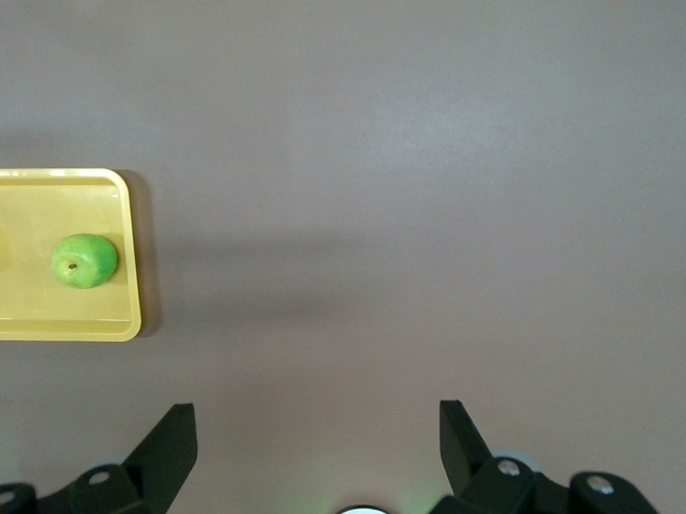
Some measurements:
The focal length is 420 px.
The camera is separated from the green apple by 57.3 centimetres.
